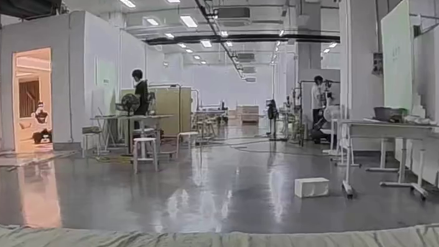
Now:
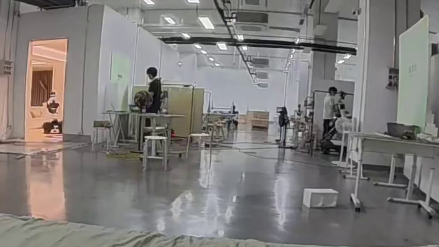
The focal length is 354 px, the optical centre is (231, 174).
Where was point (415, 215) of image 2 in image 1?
[408, 198]
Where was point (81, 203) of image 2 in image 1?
[76, 210]
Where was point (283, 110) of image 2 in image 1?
[272, 103]
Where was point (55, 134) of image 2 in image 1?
[46, 144]
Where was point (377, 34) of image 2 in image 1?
[359, 20]
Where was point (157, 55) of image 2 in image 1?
[142, 57]
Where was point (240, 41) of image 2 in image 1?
[224, 37]
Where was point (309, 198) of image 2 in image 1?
[300, 188]
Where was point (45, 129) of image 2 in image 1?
[35, 139]
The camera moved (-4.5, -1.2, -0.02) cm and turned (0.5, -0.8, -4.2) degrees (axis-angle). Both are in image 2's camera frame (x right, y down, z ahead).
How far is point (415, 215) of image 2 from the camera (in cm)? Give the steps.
Same point in image 1: (408, 198)
Lens distortion: too large to triangulate
Depth by eye: about 317.2 cm
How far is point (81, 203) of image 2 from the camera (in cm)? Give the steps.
Same point in image 1: (76, 210)
Lens distortion: too large to triangulate
Depth by eye: about 308.0 cm
